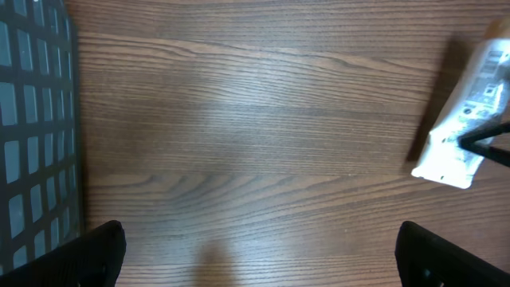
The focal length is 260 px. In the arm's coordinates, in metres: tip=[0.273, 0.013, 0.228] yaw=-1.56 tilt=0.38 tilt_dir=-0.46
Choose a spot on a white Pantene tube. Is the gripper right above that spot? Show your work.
White Pantene tube: pixel (475, 106)
Going straight down, the gripper lands at: (222, 148)
Error right in the image ≈ 0.312 m
Error up in the image ≈ 0.056 m
Image right, in the arm's axes = (cos(yaw), sin(yaw)) = (cos(-1.56), sin(-1.56)) = (0.011, -1.000)
Image up, in the arm's axes = (-sin(yaw), cos(yaw)) = (1.000, 0.011)
Move = error right × image right + error up × image up = 0.312 × (0.011, -1.000) + 0.056 × (1.000, 0.011) = (0.059, -0.311) m
New position = tip + move = (0.273, 0.013) + (0.059, -0.311) = (0.332, -0.298) m
Length of the move = √(0.059² + (-0.311)²) = 0.317 m
Lined up (within 0.02 m)? 0.317 ≥ 0.02, so no
